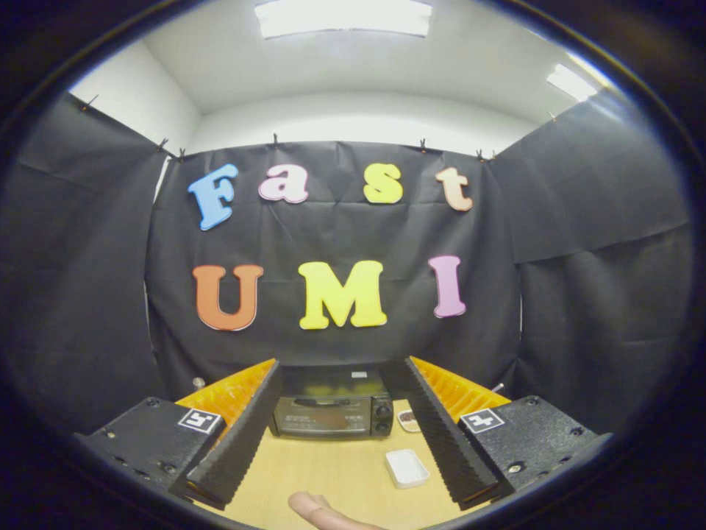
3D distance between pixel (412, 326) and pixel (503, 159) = 123.6 cm
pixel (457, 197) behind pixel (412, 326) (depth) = 17.8 cm
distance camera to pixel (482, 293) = 100.1 cm
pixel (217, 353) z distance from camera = 79.8 cm
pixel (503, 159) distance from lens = 107.5 cm
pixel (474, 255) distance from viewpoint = 104.2 cm
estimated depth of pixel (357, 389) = 58.0 cm
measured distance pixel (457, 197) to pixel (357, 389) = 110.6 cm
